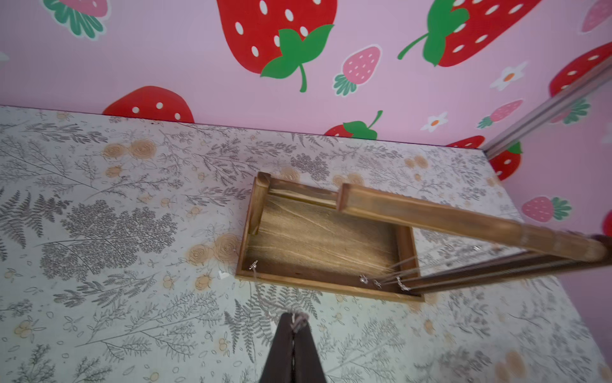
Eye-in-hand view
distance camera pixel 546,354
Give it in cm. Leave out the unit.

39.1

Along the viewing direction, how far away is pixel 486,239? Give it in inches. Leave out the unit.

5.5

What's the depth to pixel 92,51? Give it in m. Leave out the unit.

0.311

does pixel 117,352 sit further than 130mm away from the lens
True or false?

true

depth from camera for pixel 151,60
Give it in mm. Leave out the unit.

332

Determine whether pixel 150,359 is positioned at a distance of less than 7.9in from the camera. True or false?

false

